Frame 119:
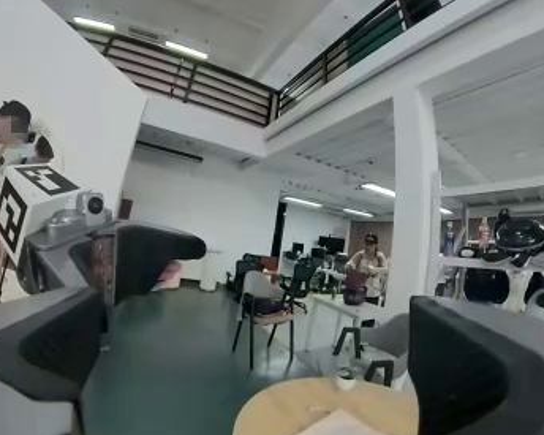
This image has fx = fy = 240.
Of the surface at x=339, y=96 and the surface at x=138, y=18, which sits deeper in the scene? Looks like the surface at x=138, y=18.
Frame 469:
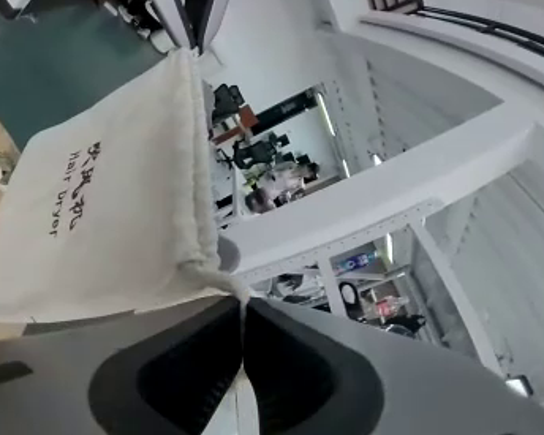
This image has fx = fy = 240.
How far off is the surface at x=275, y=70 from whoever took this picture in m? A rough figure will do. About 3.7 m from the camera.
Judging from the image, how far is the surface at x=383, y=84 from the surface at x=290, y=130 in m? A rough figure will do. About 3.1 m.
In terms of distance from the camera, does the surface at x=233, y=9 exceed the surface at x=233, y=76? No
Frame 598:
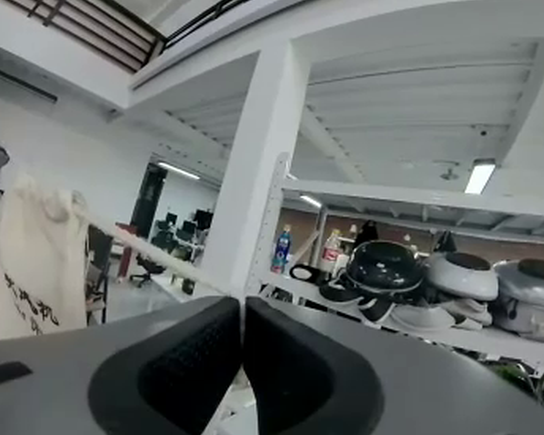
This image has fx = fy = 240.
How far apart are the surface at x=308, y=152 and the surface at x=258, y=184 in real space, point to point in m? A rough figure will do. About 2.5 m, straight-line.
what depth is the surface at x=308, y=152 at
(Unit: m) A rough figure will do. That's 3.4 m.
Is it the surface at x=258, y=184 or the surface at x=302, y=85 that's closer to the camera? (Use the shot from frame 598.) That would be the surface at x=258, y=184.
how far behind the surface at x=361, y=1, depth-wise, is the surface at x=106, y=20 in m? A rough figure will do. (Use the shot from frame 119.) I'd say 0.9 m.
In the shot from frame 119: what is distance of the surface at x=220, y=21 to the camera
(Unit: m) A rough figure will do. Looks like 4.5 m.
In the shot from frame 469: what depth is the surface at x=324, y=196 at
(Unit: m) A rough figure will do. About 1.1 m from the camera.
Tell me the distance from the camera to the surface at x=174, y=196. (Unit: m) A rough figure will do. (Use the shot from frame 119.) I'd estimate 4.1 m.
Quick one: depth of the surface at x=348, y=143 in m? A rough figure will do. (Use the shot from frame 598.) Depth: 2.8 m.
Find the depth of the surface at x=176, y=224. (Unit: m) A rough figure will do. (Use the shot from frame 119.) Maybe 4.1 m.
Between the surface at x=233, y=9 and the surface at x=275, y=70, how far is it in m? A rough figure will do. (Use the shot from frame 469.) The distance is about 1.3 m.
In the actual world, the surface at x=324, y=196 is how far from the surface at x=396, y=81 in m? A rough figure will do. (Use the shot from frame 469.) Around 2.3 m.
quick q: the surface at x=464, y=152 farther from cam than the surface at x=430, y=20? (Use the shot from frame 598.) Yes
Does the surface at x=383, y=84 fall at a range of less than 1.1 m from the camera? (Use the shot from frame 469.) No
